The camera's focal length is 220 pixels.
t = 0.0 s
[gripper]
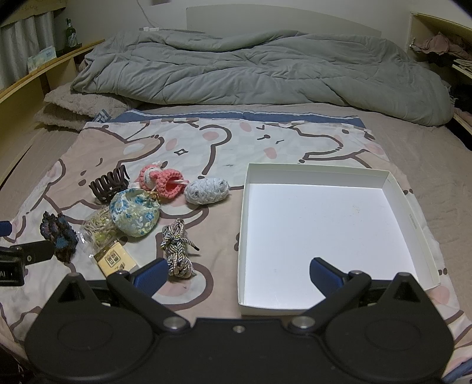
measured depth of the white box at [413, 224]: 30.9 centimeters
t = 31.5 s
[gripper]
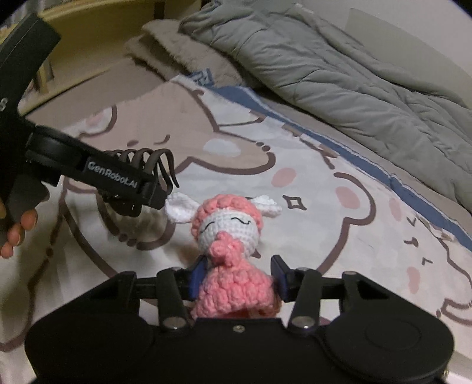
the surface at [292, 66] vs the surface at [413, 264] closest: the surface at [413, 264]
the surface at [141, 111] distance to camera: 39.4 centimeters
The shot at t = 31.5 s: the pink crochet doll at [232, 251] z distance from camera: 11.5 centimeters
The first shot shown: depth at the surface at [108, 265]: 28.9 centimeters
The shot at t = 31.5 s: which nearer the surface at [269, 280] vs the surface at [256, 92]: the surface at [269, 280]
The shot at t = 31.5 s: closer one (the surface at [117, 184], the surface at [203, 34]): the surface at [117, 184]
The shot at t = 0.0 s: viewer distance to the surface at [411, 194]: 38.6 centimeters
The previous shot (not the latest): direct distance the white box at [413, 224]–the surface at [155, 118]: 76.2 centimeters
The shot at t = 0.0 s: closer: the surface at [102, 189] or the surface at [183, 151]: the surface at [102, 189]
